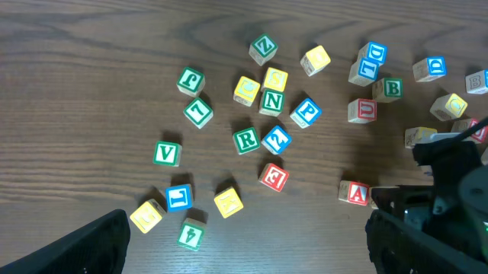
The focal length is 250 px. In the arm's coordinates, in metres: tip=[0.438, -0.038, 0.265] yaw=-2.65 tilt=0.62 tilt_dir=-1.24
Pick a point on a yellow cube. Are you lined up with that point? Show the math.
Yellow cube: pixel (227, 201)
Spot straight below the gripper: (223, 190)
Offset right in the picture ≈ 0.006 m
Offset up in the picture ≈ -0.014 m
Picture right, in the arm's axes = (cos(yaw), sin(yaw)) = (cos(-2.65), sin(-2.65)) = (-0.882, -0.472)
Picture up, in the arm's axes = (-sin(yaw), cos(yaw)) = (0.472, -0.882)
Move = offset right × picture right + offset up × picture up = 0.006 × (-0.882, -0.472) + (-0.014) × (0.472, -0.882) = (-0.012, 0.010) m
Goal = tip + move = (0.438, -0.038) + (-0.012, 0.010) = (0.426, -0.028) m
Distance to move = √((-0.012)² + 0.010²) = 0.016 m
Lined up (within 0.02 m)? 0.016 < 0.02, so yes
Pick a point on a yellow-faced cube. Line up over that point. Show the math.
Yellow-faced cube: pixel (146, 216)
Spot straight below the gripper: (223, 190)
Offset right in the picture ≈ -0.098 m
Offset up in the picture ≈ -0.034 m
Picture right, in the arm's axes = (cos(yaw), sin(yaw)) = (cos(-2.65), sin(-2.65)) = (-0.882, -0.472)
Picture up, in the arm's axes = (-sin(yaw), cos(yaw)) = (0.472, -0.882)
Move = offset right × picture right + offset up × picture up = -0.098 × (-0.882, -0.472) + (-0.034) × (0.472, -0.882) = (0.070, 0.076) m
Goal = tip + move = (0.438, -0.038) + (0.070, 0.076) = (0.508, 0.038) m
Distance to move = √(0.070² + 0.076²) = 0.103 m
Lined up before moving (within 0.02 m)? 0.103 ≥ 0.02, so no
